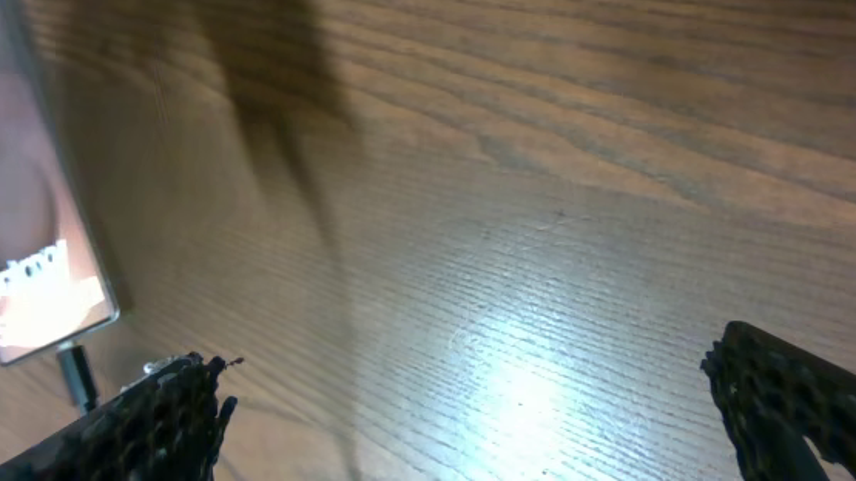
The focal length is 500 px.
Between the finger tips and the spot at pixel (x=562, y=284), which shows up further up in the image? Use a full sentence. The spot at pixel (x=562, y=284) is further up in the image.
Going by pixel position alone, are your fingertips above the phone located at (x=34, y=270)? No.
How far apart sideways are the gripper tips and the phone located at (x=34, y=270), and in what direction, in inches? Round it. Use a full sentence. The lateral shift required before the jaws line up with the phone located at (x=34, y=270) is 6 inches to the left.
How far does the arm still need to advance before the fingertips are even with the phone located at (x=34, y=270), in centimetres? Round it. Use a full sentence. The remaining forward travel before the fingers are even with the phone located at (x=34, y=270) is 9 centimetres.
